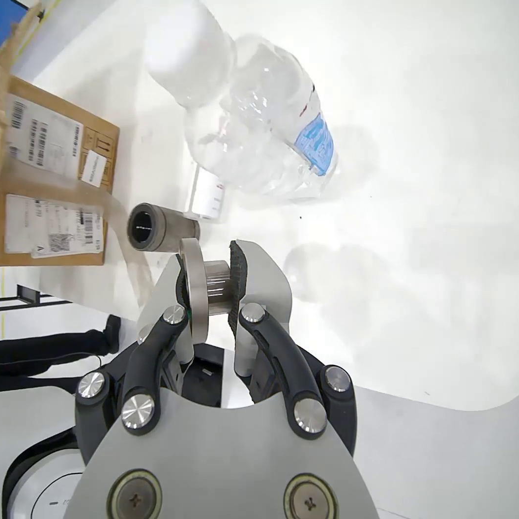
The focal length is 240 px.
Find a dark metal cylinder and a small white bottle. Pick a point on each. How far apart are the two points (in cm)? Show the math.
Dark metal cylinder: at (158, 228), depth ≈ 24.1 cm
Small white bottle: at (205, 197), depth ≈ 25.3 cm
Gap across the image ≈ 5.7 cm
Depth gap = 25.3 - 24.1 = 1.2 cm
Total distance = sqrt(gap across the image^2 + depth gap^2) = sqrt(5.7^2 + 1.2^2) = 5.8 cm
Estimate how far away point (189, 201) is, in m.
0.256
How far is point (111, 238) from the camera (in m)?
0.407
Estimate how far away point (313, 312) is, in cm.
22.1
